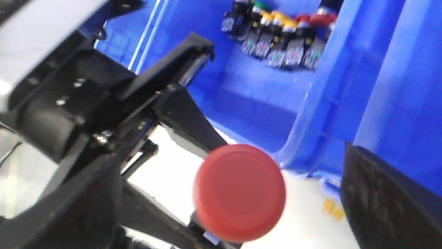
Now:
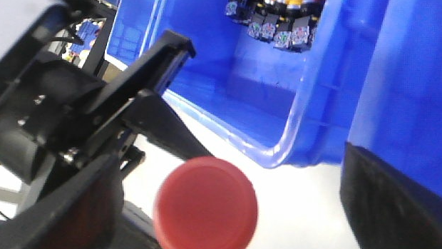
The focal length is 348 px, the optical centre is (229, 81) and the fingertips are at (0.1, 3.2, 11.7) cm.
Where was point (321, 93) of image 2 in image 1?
[323, 106]
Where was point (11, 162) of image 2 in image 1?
[40, 138]
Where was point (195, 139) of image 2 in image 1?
[217, 134]
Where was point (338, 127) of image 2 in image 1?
[337, 139]
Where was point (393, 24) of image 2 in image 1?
[399, 48]
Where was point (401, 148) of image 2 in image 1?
[398, 157]
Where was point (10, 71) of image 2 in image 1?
[60, 54]
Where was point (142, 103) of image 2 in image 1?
[171, 95]
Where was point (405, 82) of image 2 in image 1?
[405, 100]
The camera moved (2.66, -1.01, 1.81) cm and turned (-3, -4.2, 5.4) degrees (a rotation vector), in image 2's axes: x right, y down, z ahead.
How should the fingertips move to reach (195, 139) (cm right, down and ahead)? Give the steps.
In image 1: (217, 134)
Lens distortion: small
Without the rotation = (217, 134) rotated by (3, 4.2, -5.4) degrees = (247, 115)
Parallax in x = 247 − 195 = 52 px
Pixels from centre = 247 − 229 = 18 px
Depth = (focal length × move right − pixels from centre × move ahead) / parallax = (348 × 2.66 − 18 × 1.81) / 52 = (925.68 − 32.58) / 52 = 893.1 / 52 = 17.2 cm
Right of the camera = (x − centre x) × depth / focal length = (195 − 229) × 17.2 / 348 = -1.7 cm
Down from the camera = (y − centre y) × depth / focal length = (139 − 81) × 17.2 / 348 = 2.9 cm
From the fingertips = (right, down, depth) − fingertips = (-1.7, 2.9, 17.2) − (0.1, 3.2, 11.7) = (-1.8, -0.3, 5.5) cm
Between the fingers? no
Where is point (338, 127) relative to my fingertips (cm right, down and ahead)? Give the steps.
In image 1: (337, 139)
Lens distortion: small
Without the rotation = (337, 139) rotated by (3, 4.2, -5.4) degrees = (369, 110)
Parallax in x = 369 − 338 = 31 px
Pixels from centre = 369 − 229 = 140 px
Depth = (focal length × move right − pixels from centre × move ahead) / parallax = (348 × 2.66 − 140 × 1.81) / 31 = (925.68 − 253.4) / 31 = 672.28 / 31 = 21.7 cm
Right of the camera = (x − centre x) × depth / focal length = (338 − 229) × 21.7 / 348 = 6.8 cm
Down from the camera = (y − centre y) × depth / focal length = (127 − 81) × 21.7 / 348 = 2.9 cm
From the fingertips = (right, down, depth) − fingertips = (6.8, 2.9, 21.7) − (0.1, 3.2, 11.7) = (6.7, -0.3, 10.0) cm
Between the fingers? no
